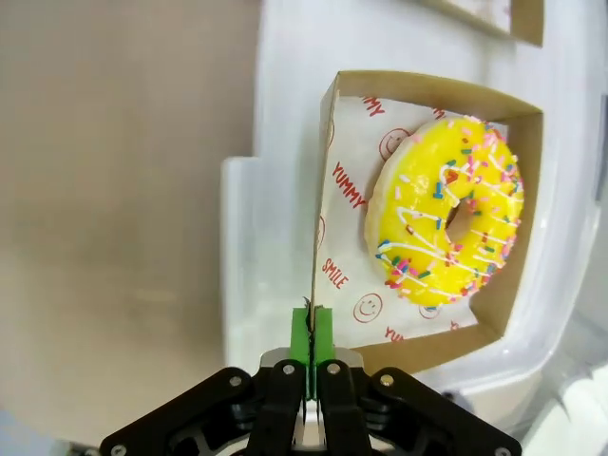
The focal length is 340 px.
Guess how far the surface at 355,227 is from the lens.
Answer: From the lens, the surface at 355,227 is about 189 millimeters away.
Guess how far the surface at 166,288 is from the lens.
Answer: From the lens, the surface at 166,288 is about 209 millimeters away.
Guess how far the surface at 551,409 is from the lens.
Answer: From the lens, the surface at 551,409 is about 363 millimeters away.
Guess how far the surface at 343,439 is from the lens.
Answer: From the lens, the surface at 343,439 is about 75 millimeters away.
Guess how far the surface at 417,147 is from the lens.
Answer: From the lens, the surface at 417,147 is about 161 millimeters away.
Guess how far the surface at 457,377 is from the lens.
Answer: From the lens, the surface at 457,377 is about 252 millimeters away.
